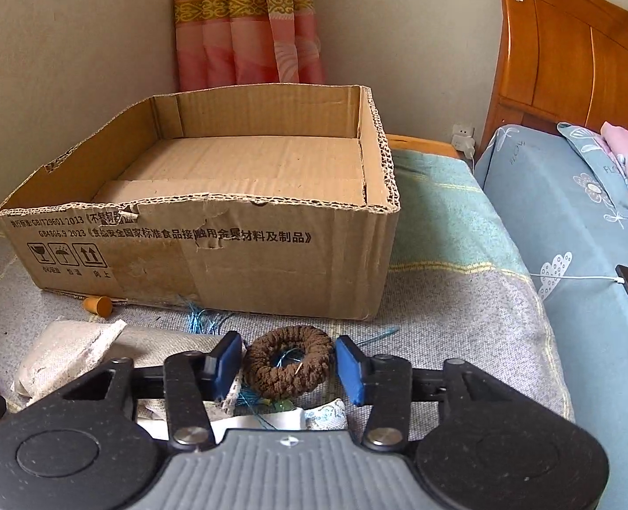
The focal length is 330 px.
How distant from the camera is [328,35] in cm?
92.2

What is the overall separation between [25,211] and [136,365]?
0.119 metres

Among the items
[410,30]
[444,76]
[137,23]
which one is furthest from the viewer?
[444,76]

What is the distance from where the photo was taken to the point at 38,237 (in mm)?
149

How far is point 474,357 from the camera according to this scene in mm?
165

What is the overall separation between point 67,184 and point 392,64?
107.1cm

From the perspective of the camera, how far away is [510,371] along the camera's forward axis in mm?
154

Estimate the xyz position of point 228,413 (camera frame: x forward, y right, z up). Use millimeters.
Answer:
(128, -37, -70)

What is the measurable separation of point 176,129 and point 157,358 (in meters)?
0.302

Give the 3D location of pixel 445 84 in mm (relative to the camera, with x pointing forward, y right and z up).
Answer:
(985, 475, 602)

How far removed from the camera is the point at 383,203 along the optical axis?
0.143m

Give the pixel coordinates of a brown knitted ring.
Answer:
(288,368)

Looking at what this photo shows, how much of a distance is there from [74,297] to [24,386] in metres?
0.092

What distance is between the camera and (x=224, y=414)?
12.8 centimetres

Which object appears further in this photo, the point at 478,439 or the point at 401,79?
the point at 401,79

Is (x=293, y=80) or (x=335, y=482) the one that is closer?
(x=335, y=482)

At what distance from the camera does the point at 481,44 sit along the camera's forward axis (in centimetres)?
85.3

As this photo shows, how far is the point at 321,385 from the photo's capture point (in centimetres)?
14.1
